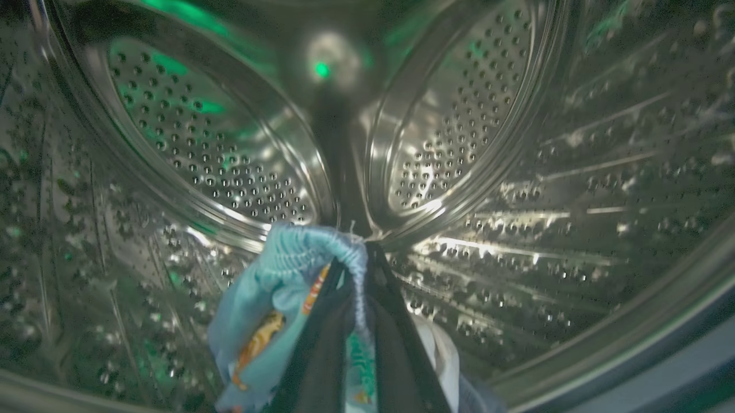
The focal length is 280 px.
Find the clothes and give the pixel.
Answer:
(275, 287)

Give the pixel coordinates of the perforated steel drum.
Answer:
[229,172]

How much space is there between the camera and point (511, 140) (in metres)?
0.31

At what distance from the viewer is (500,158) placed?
0.32 meters
